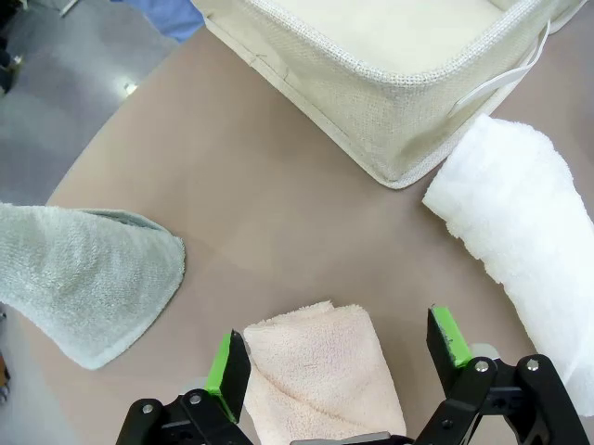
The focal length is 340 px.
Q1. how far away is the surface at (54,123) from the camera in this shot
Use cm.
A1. Seen from the camera, the surface at (54,123) lies at a depth of 160.9 centimetres.

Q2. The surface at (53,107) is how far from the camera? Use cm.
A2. The surface at (53,107) has a depth from the camera of 163.8 centimetres.

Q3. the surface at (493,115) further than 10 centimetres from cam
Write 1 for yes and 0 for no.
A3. 1

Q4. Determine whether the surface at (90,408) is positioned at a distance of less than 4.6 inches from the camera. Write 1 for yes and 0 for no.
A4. 0

